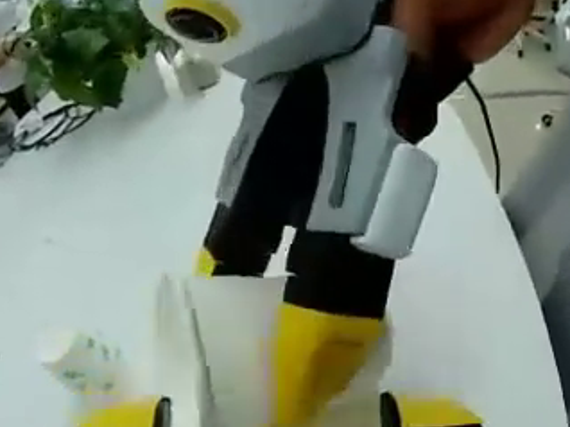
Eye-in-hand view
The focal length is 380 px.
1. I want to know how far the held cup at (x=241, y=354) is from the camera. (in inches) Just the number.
4.7
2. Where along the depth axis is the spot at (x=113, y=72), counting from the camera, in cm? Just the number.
62.7
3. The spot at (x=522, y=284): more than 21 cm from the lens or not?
yes
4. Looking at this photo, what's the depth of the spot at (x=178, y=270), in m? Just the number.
0.400
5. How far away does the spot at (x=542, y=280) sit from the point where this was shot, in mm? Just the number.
319
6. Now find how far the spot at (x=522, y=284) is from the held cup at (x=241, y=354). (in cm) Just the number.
29.0
